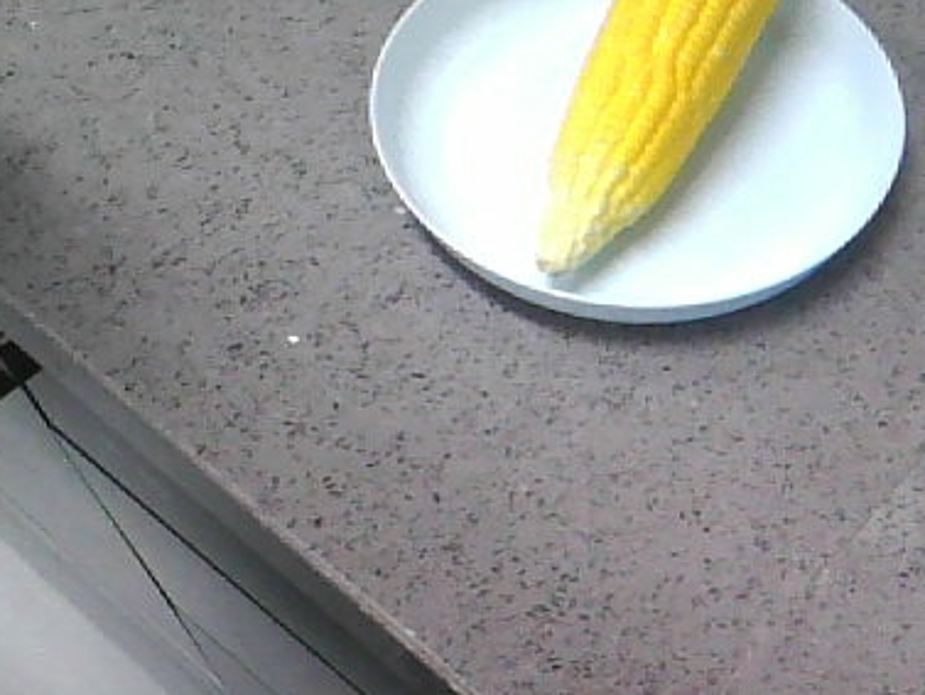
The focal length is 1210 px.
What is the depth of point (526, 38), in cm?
46.0
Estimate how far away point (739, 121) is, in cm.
44.6
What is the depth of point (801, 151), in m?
0.439
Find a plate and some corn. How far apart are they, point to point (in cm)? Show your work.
Plate: pixel (793, 165), depth ≈ 43.5 cm
Corn: pixel (695, 1), depth ≈ 40.2 cm
Difference across the image ≈ 5.8 cm
Depth difference = 43.5 - 40.2 = 3.3 cm
Distance = sqrt(difference across the image^2 + depth difference^2) = sqrt(5.8^2 + 3.3^2) = 6.7 cm
